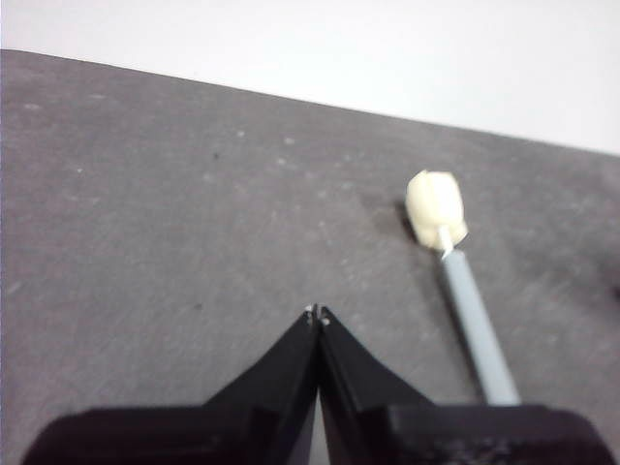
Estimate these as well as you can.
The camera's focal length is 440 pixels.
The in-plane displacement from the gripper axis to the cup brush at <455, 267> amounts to 117 millimeters right and 87 millimeters down.
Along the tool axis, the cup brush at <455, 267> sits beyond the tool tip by 225 millimeters.
